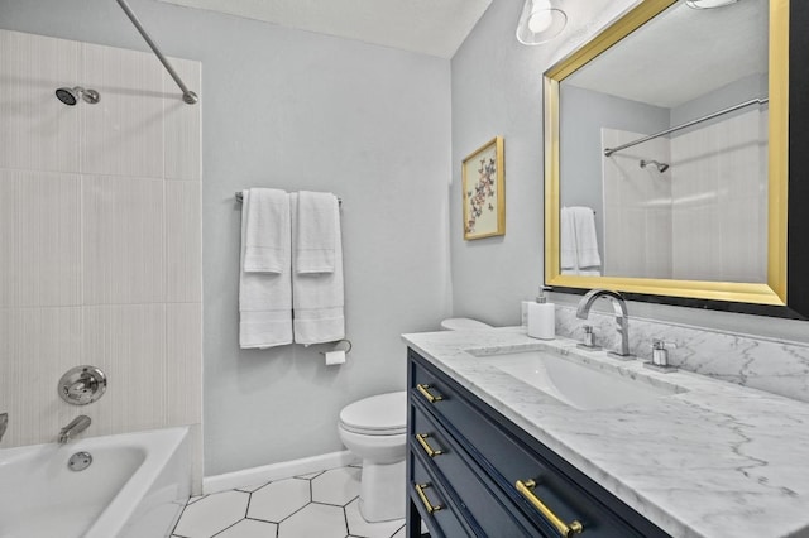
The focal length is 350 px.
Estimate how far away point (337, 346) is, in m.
1.938
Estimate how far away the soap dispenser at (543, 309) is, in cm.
119.5
